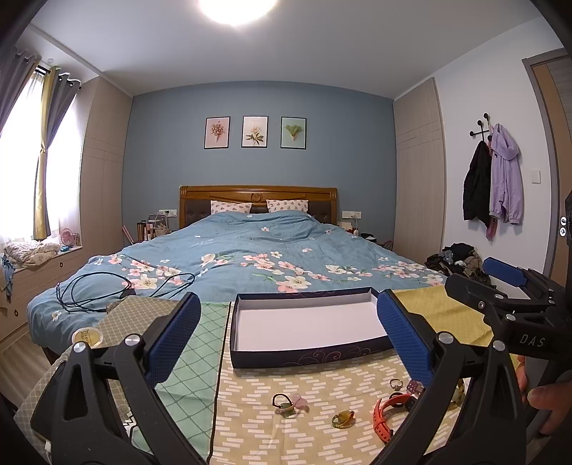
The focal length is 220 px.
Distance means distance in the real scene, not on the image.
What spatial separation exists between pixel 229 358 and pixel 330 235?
1641mm

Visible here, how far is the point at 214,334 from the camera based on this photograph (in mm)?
325

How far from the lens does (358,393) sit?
20.3 cm

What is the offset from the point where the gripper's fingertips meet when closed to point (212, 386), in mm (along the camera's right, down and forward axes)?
(-92, 156, 79)

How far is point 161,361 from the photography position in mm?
64

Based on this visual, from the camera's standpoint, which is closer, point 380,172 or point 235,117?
point 235,117

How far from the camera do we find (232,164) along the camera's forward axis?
2.41 metres

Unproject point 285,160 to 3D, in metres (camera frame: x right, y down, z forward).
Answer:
(-0.032, -0.811, 2.464)

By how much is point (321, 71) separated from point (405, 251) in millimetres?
2404

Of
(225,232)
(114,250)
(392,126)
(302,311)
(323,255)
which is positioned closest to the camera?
(302,311)

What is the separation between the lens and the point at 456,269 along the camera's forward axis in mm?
1320

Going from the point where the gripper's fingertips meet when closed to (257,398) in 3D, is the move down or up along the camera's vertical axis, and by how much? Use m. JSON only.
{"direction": "down", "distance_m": 0.160}

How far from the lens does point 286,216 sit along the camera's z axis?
2165 millimetres

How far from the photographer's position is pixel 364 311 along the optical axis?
0.42 metres

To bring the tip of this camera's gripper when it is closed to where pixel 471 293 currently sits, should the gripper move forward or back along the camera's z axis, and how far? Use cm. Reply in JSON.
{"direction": "back", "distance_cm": 2.3}

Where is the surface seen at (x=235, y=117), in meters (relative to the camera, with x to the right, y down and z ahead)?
(-0.630, -1.343, 2.333)

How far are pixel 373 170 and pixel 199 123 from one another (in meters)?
2.25

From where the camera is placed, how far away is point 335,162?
2524mm

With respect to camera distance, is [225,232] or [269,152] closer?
[225,232]

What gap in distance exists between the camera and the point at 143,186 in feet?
7.59

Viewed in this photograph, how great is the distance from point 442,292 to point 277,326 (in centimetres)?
44.4

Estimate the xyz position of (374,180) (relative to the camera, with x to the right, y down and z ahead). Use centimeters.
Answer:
(109.0, -63.6, 260.3)

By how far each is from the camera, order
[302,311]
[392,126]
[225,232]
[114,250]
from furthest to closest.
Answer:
[392,126] → [114,250] → [225,232] → [302,311]

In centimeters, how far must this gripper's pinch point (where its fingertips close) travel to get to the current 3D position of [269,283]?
57.4

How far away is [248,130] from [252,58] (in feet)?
2.87

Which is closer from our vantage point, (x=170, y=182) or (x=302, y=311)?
(x=302, y=311)

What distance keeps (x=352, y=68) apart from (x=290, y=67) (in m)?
0.71
